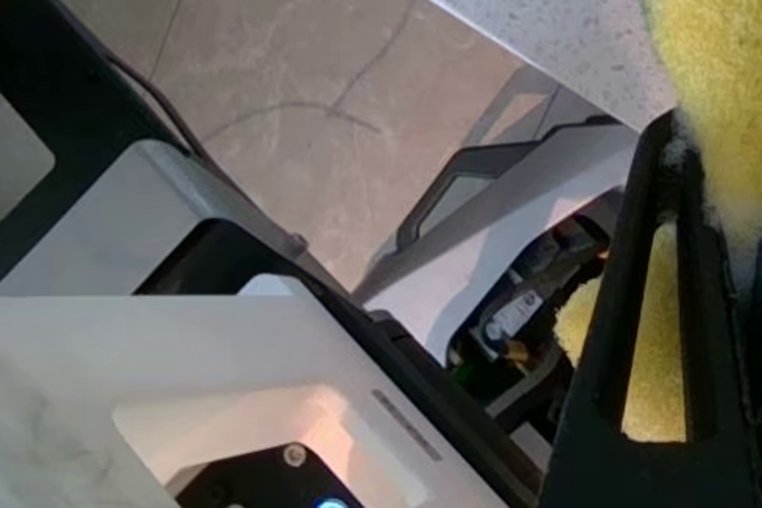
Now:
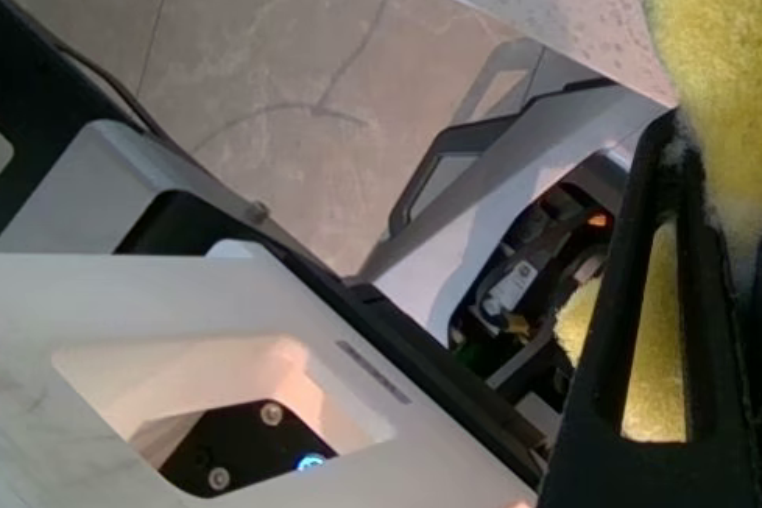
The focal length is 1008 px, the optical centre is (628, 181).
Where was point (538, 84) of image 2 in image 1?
[558, 113]
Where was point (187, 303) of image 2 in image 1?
[236, 351]
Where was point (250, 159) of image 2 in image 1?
[258, 156]
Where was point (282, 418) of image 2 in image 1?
[306, 460]
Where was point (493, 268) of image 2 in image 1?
[499, 294]
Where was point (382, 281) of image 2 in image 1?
[387, 296]
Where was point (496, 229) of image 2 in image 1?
[505, 254]
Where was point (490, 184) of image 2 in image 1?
[503, 209]
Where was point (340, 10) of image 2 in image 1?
[364, 15]
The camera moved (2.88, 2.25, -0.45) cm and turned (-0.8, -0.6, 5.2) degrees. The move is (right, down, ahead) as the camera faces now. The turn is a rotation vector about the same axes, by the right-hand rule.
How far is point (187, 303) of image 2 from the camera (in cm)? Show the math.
In image 1: (236, 351)
Lens distortion: small
With the camera's turn undone = (236, 351) rotated by (0.8, 0.6, -5.2) degrees = (265, 370)
Shift in x = 265 - 187 = 78 px
Pixels from centre = 265 - 628 = -363 px
Depth = (focal length × move right - pixels from centre × move ahead) / shift = (1008 × 2.88 - (-363) × (-0.45)) / 78 = (2903.04 - 163.35) / 78 = 2739.69 / 78 = 35.1 cm
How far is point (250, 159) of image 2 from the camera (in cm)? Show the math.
In image 1: (258, 156)
Lens distortion: small
With the camera's turn undone = (258, 156) rotated by (0.8, 0.6, -5.2) degrees = (268, 175)
Shift in x = 268 - 250 = 18 px
Pixels from centre = 268 - 628 = -360 px
Depth = (focal length × move right - pixels from centre × move ahead) / shift = (1008 × 2.88 - (-360) × (-0.45)) / 18 = (2903.04 - 162) / 18 = 2741.04 / 18 = 152.3 cm
